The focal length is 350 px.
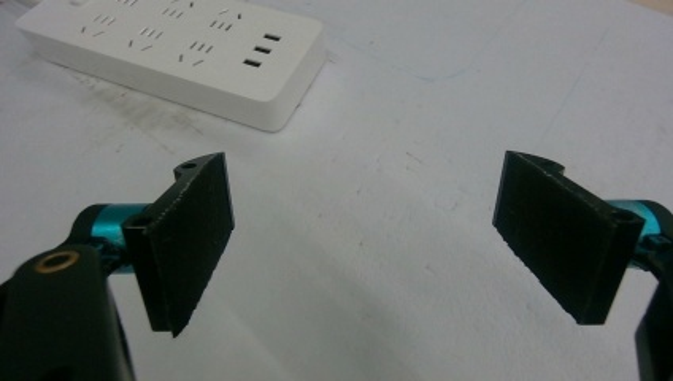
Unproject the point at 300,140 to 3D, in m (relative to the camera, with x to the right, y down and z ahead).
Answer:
(-0.023, -0.034, 0.230)

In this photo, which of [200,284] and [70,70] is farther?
[70,70]

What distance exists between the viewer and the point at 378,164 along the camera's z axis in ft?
0.721

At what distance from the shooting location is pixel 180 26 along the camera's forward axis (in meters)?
0.246

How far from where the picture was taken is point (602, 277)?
0.241 ft

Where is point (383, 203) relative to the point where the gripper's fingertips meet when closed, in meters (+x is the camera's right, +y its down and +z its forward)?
(0.020, -0.001, 0.093)

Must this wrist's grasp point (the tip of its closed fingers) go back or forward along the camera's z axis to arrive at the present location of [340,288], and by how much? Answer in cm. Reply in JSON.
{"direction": "forward", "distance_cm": 6.9}

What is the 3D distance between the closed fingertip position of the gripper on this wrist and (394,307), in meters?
0.085

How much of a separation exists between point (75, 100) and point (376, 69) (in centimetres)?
22.4

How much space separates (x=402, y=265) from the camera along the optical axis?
0.187 m

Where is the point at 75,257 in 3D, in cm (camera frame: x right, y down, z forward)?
(-5.0, 1.3, 6.5)

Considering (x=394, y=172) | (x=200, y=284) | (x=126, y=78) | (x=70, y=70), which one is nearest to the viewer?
(x=200, y=284)

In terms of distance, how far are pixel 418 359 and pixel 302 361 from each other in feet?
0.182

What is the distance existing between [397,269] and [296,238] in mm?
59

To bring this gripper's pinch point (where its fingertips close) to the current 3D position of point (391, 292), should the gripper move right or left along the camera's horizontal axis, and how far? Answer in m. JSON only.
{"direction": "right", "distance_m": 0.020}

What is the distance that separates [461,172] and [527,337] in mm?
98

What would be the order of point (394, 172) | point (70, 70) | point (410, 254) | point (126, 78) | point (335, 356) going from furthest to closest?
point (70, 70)
point (126, 78)
point (394, 172)
point (410, 254)
point (335, 356)

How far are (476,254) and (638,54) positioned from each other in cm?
22.3

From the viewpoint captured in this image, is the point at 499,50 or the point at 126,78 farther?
the point at 499,50

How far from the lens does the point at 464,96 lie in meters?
0.247

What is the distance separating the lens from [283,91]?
216 millimetres

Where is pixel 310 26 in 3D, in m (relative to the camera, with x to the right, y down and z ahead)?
(-0.017, -0.116, 0.241)

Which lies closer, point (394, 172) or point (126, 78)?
point (394, 172)

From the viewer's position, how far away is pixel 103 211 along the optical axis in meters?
0.081

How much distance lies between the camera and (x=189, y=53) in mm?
231

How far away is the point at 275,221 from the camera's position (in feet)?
0.660

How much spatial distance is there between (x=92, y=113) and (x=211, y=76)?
0.099 metres
